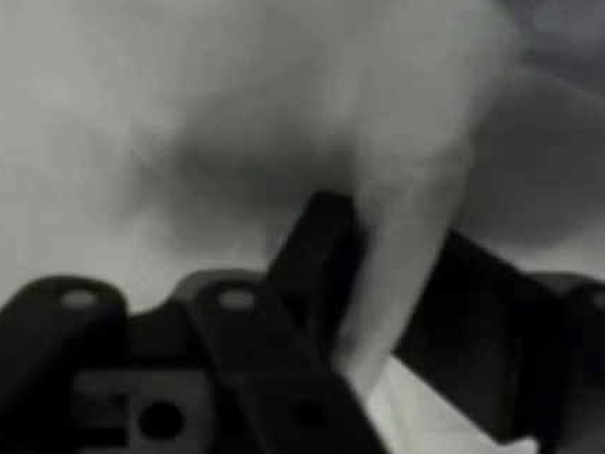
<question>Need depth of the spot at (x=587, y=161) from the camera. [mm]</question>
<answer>165</answer>
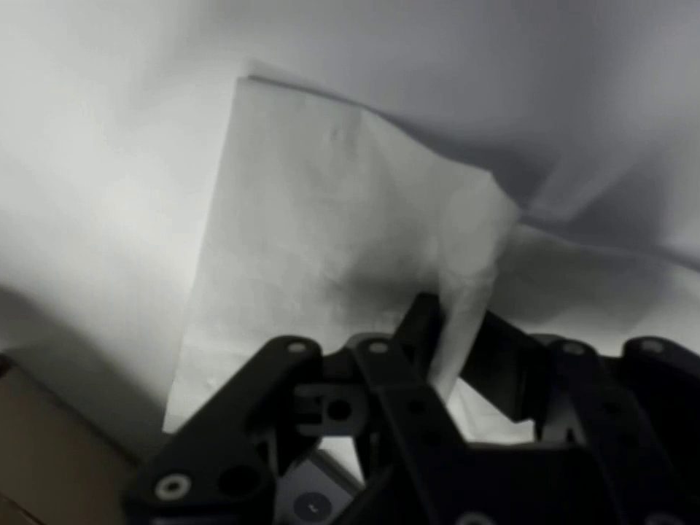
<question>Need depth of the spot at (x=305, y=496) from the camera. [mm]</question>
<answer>105</answer>
